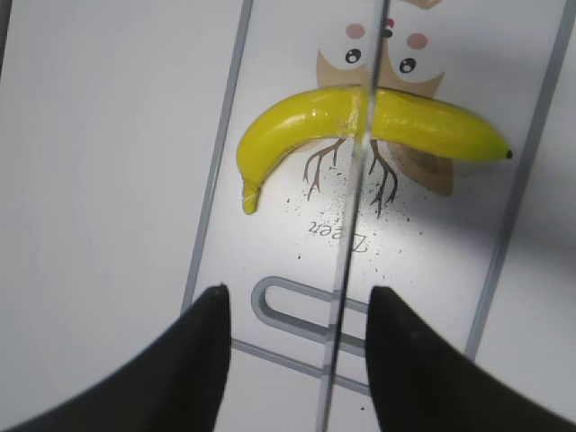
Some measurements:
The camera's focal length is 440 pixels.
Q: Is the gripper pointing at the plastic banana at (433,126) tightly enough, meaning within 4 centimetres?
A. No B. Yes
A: A.
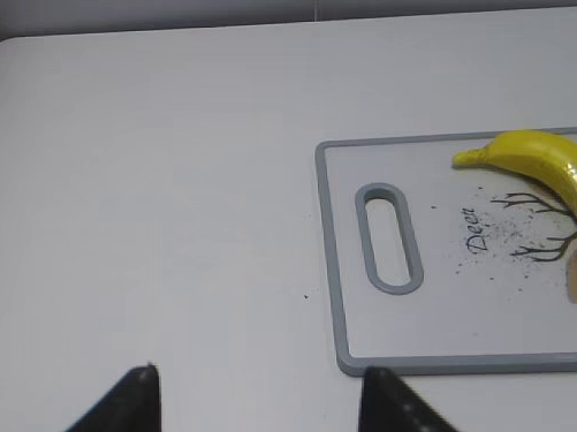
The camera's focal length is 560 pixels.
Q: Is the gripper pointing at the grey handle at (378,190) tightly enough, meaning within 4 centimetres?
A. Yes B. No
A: B.
